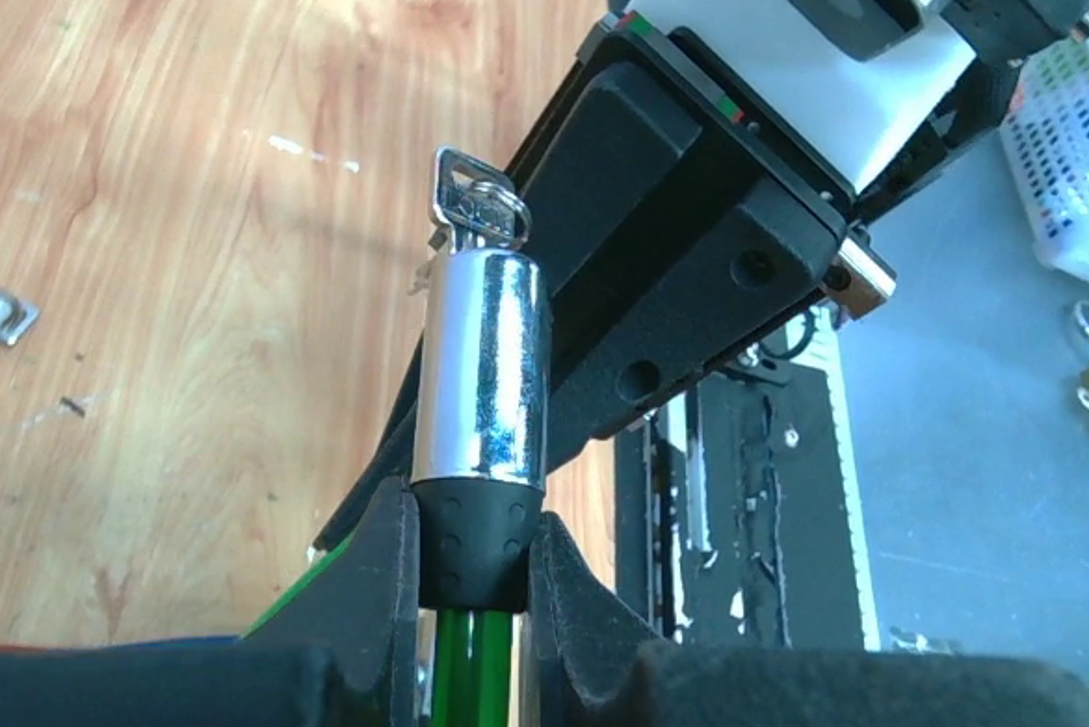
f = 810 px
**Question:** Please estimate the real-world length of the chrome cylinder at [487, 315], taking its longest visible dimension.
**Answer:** 0.037 metres

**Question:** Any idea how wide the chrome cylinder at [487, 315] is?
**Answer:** 0.020 metres

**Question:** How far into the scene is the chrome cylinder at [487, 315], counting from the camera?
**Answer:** 0.126 metres

